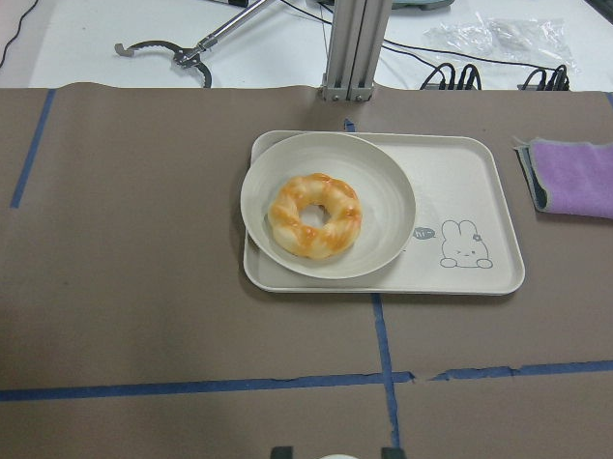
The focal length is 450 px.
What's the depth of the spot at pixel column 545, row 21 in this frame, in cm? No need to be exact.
About 93 centimetres.
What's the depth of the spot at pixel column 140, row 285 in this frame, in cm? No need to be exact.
About 47 centimetres.
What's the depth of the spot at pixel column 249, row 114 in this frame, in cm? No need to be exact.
About 60 centimetres.
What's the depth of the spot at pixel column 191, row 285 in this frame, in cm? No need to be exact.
About 47 centimetres.
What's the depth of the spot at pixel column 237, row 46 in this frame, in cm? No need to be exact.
About 83 centimetres.
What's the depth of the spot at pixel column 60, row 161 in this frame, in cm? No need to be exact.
About 54 centimetres.
